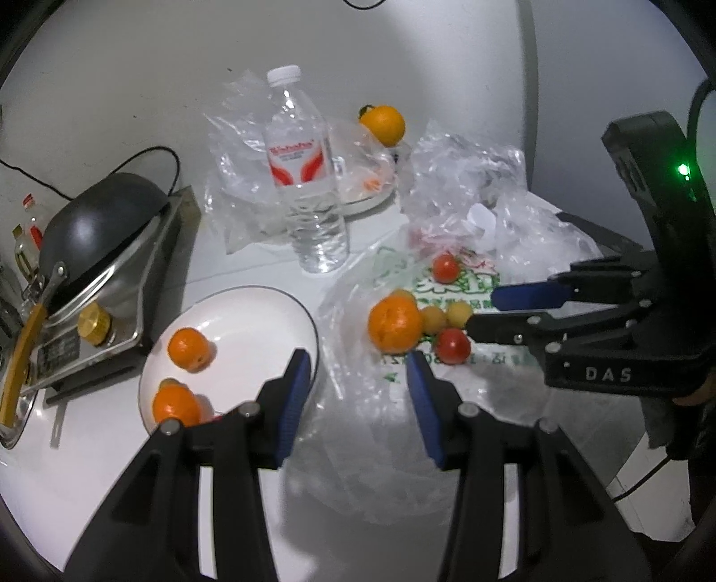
Tell me if the red label located at <304, 179> is beyond 18 inches from the camera.
=> no
Tell me if the spot at pixel <344, 489> is beyond 3.3 inches from the camera.
=> yes
Tell me if the large orange tangerine located at <395, 323> is beyond 10 inches from the camera.
=> no
Tell me if the spot at pixel <417, 429> is beyond 3 inches from the camera.
=> yes
Tell me if the spot at pixel <362, 520> is beyond 3 inches from the camera.
=> yes
Tell me if the spot at pixel <247, 127> is beyond 4.9 inches from the camera.
=> yes
